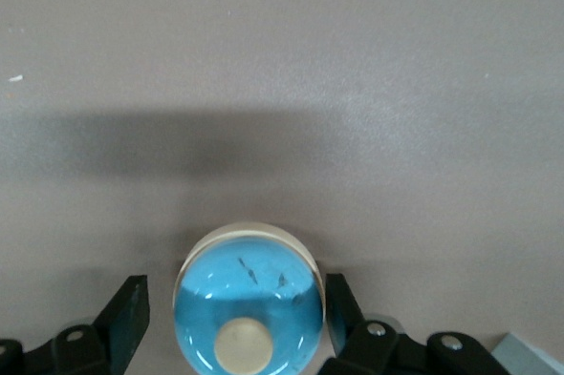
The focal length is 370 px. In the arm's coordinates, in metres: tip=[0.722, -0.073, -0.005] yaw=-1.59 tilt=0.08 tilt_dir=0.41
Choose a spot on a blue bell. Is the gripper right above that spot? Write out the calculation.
Blue bell: pixel (249, 309)
Going straight down, the gripper lands at: (235, 286)
Gap right in the image ≈ 0.008 m
Gap up in the image ≈ 0.006 m (measured parallel to the ground, though from here the point appears below the landing spot)
Image right, in the arm's axes = (cos(yaw), sin(yaw)) = (cos(-1.59), sin(-1.59)) = (-0.019, -1.000)
Image up, in the arm's axes = (-sin(yaw), cos(yaw)) = (1.000, -0.019)
Move = gap right * image right + gap up * image up = 0.008 * (-0.019, -1.000) + 0.006 * (1.000, -0.019) = (0.006, -0.008) m
Target = tip + move = (0.722, -0.073) + (0.006, -0.008) = (0.728, -0.081) m
Length of the move = sqrt(0.006^2 + (-0.008)^2) = 0.010 m
Lined up (within 0.02 m)? 0.010 < 0.02, so yes
